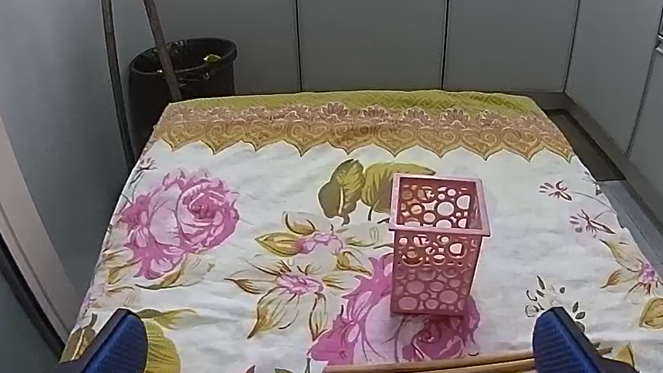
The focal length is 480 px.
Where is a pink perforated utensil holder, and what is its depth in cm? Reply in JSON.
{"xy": [443, 264], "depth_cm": 34.2}
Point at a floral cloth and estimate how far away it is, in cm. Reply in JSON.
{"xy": [246, 243], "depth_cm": 44.2}
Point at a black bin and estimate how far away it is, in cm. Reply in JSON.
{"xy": [198, 79], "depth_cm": 95.9}
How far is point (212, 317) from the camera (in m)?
0.362
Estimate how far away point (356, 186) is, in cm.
51.6
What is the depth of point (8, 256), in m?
0.410
